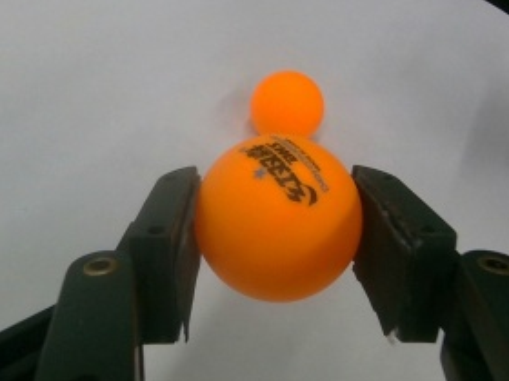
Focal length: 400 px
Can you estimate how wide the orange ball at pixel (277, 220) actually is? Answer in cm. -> approx. 3.3cm
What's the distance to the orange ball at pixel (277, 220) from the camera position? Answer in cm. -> approx. 6.8cm
